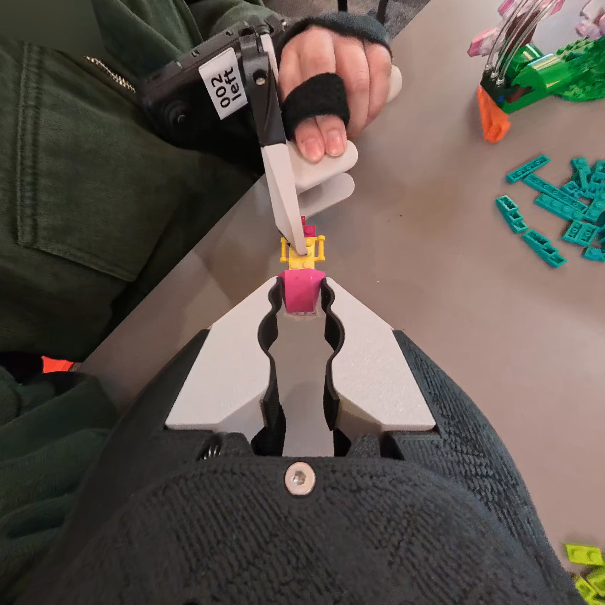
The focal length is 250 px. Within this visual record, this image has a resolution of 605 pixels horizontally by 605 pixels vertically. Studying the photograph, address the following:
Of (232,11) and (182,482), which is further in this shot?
(232,11)

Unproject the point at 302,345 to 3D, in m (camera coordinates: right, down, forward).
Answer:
(0.000, 0.036, 0.216)

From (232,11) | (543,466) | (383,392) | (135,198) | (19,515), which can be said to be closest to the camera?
(383,392)

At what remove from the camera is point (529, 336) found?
7.19 inches

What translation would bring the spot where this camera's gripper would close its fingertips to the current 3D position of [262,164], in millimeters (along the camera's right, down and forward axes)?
(-47, -147, 143)

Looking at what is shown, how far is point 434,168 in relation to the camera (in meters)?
0.230

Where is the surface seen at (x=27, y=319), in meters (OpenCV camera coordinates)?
(-0.210, 0.013, 0.194)

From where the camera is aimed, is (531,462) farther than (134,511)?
Yes

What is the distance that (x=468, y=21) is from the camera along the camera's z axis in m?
0.261

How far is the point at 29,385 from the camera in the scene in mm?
197

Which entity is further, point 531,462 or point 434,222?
point 434,222

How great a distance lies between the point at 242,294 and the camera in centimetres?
24.0

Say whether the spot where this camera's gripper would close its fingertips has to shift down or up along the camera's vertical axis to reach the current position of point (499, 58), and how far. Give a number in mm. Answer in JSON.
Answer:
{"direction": "up", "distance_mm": 163}

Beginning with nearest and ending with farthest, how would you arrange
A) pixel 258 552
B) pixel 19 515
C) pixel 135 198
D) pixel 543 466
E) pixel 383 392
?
pixel 258 552, pixel 383 392, pixel 19 515, pixel 543 466, pixel 135 198

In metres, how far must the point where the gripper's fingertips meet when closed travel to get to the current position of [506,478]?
0.120

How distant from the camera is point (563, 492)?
15.8 cm

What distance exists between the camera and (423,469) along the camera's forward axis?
0.180ft

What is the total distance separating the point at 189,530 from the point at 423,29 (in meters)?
0.428

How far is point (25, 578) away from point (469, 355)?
0.282m

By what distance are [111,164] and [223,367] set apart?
0.637 feet

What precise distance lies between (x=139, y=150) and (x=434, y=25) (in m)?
0.326

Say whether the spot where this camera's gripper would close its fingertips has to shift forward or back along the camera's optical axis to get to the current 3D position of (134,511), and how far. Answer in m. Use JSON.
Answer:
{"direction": "back", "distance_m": 0.107}

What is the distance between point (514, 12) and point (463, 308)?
0.198 metres

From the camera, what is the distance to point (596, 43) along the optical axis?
0.695 ft

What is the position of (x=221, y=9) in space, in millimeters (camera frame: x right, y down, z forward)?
(-77, -277, 239)

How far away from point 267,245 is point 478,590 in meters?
0.238

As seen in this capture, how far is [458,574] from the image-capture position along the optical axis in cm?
3.9
